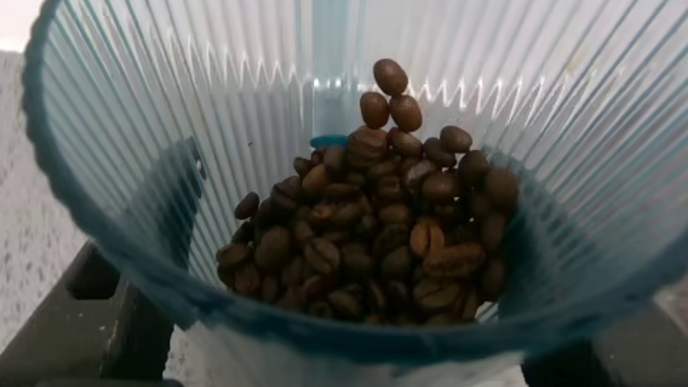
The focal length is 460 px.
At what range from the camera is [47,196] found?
21.4cm

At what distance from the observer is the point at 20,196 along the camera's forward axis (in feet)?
0.697

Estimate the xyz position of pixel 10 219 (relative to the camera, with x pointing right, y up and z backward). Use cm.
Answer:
(-16.1, -1.3, -20.6)

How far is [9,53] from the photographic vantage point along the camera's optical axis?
265 mm

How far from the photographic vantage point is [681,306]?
0.209 meters

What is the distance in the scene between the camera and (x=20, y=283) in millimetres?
190

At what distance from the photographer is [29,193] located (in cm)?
21.4

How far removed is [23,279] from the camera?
19.1 cm

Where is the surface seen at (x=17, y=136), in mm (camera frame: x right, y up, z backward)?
(-179, 31, -233)

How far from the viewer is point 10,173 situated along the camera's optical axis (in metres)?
0.219

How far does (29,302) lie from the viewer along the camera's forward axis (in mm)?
186
